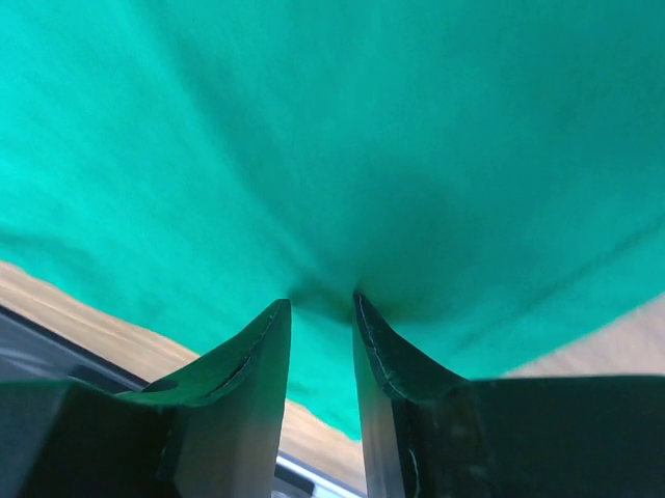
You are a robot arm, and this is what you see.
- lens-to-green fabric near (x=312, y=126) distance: 0.11 m
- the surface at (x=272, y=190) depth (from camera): 0.13 m
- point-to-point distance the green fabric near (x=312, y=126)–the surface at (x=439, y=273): 0.06 m
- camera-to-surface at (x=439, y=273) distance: 0.13 m
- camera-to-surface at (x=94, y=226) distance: 0.16 m
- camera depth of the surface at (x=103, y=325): 0.22 m
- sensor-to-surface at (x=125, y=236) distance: 0.16 m
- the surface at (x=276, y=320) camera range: 0.12 m
